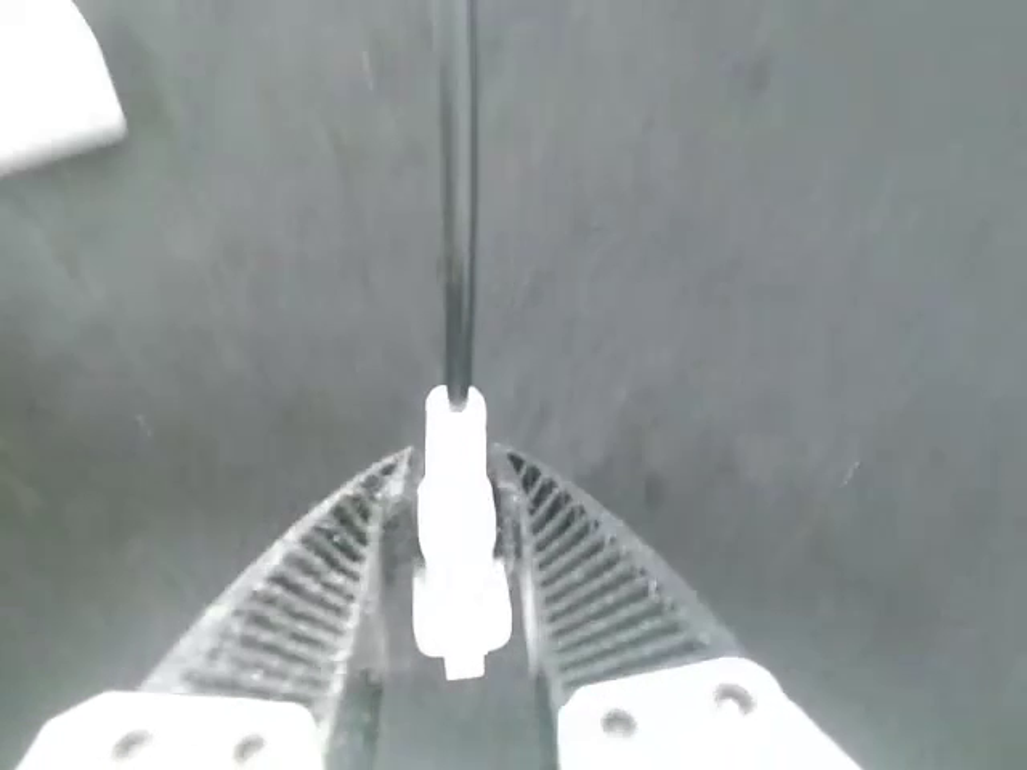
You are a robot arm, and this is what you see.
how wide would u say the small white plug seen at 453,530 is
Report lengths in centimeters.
1.3
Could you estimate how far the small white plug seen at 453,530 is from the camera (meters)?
0.116
